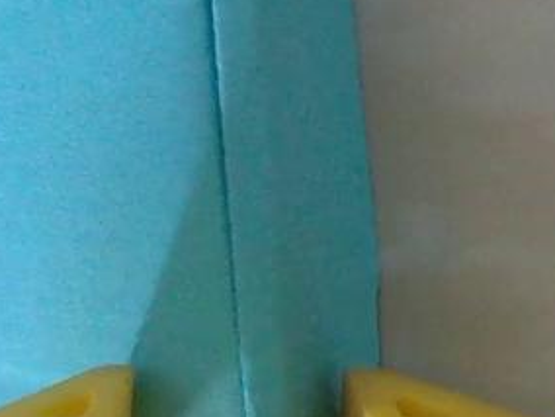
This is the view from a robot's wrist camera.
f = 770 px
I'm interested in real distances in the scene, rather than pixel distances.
dist the point at (460, 98) to the point at (452, 386)	3.7 cm.
measured depth of the point at (145, 179)	8.8 cm.
the point at (196, 36) range from camera	8.2 cm.
